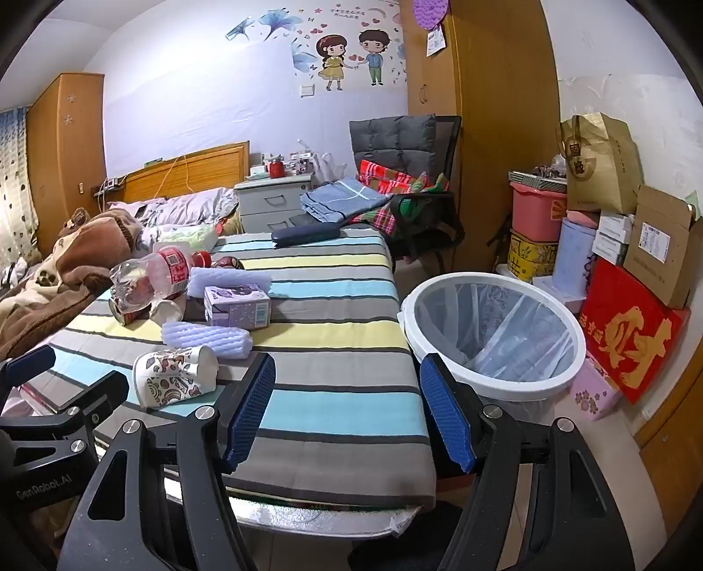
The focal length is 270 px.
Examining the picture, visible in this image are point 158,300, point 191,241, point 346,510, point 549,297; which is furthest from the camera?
point 191,241

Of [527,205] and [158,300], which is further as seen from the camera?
[527,205]

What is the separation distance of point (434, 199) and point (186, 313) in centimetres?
78.2

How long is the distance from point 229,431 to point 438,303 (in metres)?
0.354

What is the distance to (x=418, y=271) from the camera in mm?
1463

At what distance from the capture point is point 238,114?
1.413 meters

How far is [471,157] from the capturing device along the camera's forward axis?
85.9 cm

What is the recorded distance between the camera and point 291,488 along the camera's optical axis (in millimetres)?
139

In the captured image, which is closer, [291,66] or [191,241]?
[191,241]

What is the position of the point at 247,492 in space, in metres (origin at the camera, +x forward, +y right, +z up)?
(0.135, -0.065, -0.135)

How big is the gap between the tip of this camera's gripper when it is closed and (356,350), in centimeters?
13.6

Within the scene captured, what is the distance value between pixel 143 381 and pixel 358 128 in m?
1.088

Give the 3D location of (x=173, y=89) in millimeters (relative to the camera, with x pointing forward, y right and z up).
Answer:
(1270, -1268, 1485)

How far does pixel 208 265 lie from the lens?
34.4cm

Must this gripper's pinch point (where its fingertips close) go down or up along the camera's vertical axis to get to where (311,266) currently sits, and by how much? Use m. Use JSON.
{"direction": "up", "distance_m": 0.075}

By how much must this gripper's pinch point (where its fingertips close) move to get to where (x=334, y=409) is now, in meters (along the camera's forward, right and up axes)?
(0.070, -0.009, -0.058)

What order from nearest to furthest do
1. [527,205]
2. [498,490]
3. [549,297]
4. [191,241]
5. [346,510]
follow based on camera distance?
[498,490] < [346,510] < [549,297] < [191,241] < [527,205]

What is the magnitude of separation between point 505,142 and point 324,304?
1.015 meters

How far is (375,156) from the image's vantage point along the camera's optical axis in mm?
948

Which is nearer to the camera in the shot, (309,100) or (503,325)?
(503,325)

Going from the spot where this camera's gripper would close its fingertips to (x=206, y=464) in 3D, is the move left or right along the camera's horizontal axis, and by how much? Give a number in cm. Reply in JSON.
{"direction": "left", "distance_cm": 3.6}

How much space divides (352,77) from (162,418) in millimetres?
1879

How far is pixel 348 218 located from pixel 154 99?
1985mm

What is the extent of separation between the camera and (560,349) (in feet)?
0.852

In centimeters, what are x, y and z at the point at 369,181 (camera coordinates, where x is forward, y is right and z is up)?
(100.1, 9.9, 42.7)

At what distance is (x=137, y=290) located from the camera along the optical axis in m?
0.240

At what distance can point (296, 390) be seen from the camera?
21.8 centimetres
